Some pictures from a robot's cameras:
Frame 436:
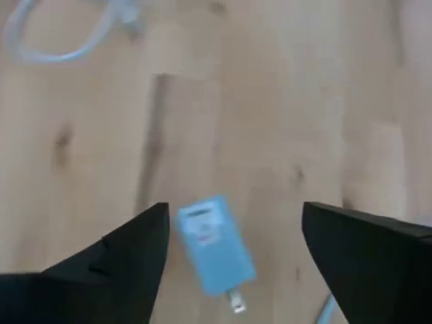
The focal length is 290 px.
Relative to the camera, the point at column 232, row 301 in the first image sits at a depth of 0.172 m.
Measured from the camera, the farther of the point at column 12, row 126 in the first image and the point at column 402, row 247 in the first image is the point at column 12, row 126 in the first image.
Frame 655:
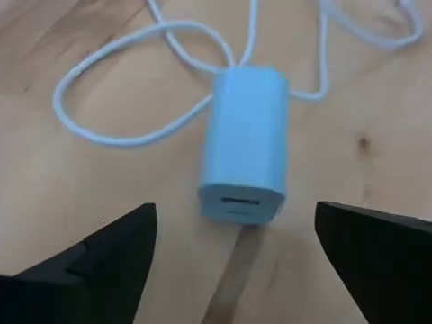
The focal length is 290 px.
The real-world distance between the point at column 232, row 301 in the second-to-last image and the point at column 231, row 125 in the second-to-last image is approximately 0.109 m.
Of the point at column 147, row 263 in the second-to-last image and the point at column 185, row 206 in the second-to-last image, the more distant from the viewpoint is the point at column 185, row 206 in the second-to-last image.
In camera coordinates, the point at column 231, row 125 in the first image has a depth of 0.196 m.
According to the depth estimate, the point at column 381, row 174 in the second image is 0.142 m from the camera.
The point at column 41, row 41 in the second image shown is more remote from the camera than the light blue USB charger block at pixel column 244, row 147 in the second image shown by 0.054 m.
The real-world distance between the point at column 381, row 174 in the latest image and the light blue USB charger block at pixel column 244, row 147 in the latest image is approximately 0.083 m.
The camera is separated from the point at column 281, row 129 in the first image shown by 0.200 m.
